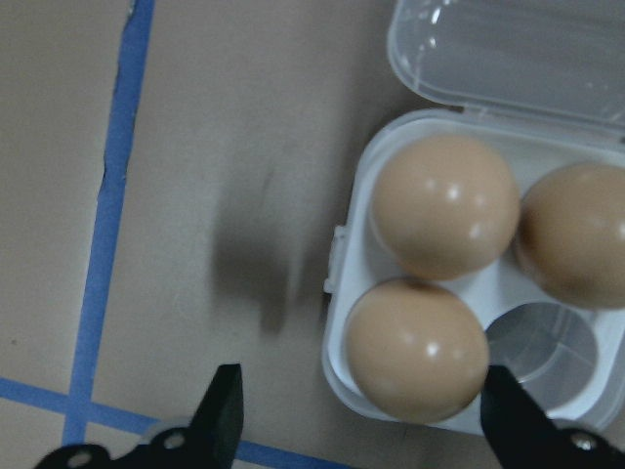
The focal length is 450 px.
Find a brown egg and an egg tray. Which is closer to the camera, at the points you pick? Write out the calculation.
Brown egg: at (417, 347), depth ≈ 13.3 cm
Egg tray: at (562, 351), depth ≈ 17.6 cm
Depths: 13.3 < 17.6
Closer: brown egg
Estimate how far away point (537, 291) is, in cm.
15.4
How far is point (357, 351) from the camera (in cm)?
14.3
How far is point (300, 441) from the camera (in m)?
0.20
